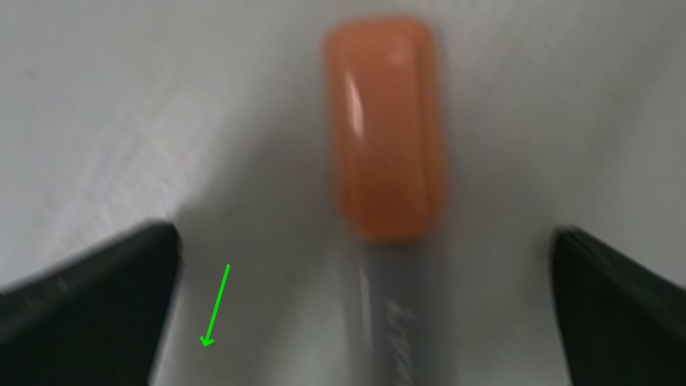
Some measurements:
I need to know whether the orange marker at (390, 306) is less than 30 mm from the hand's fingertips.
yes
